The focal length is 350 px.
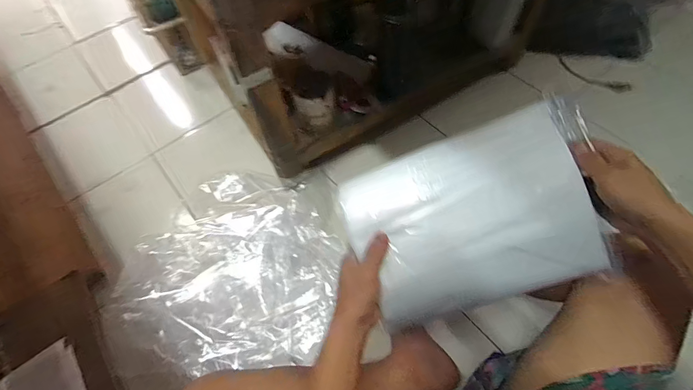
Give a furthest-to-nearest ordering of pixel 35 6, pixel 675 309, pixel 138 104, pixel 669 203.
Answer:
pixel 35 6, pixel 138 104, pixel 675 309, pixel 669 203

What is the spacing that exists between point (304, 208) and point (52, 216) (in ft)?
1.96

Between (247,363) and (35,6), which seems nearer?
(247,363)

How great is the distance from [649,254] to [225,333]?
0.63m

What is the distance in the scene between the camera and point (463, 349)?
62.1 cm

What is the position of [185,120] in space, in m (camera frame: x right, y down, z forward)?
(-0.441, -0.205, 0.968)

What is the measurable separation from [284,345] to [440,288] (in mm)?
334

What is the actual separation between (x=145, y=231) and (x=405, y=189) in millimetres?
625

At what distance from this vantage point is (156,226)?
30.92 inches

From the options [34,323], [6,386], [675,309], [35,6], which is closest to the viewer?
[675,309]

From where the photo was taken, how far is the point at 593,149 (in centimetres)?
40.6

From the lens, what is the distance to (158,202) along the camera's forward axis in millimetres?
820

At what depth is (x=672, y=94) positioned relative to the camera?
1053 millimetres

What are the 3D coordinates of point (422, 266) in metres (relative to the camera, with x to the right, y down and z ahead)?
(0.095, 0.090, 0.442)

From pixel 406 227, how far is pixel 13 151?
104.6 cm

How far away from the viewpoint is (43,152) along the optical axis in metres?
0.91

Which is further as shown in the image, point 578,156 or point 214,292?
point 214,292

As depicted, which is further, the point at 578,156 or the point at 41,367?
the point at 41,367

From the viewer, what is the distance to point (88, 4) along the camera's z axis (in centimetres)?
137.2

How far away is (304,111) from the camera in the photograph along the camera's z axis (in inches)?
26.98

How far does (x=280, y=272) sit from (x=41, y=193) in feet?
2.10

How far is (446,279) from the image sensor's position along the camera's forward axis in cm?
44.2

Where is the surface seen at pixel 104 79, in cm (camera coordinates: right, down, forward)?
(-69.5, -33.1, 101.3)
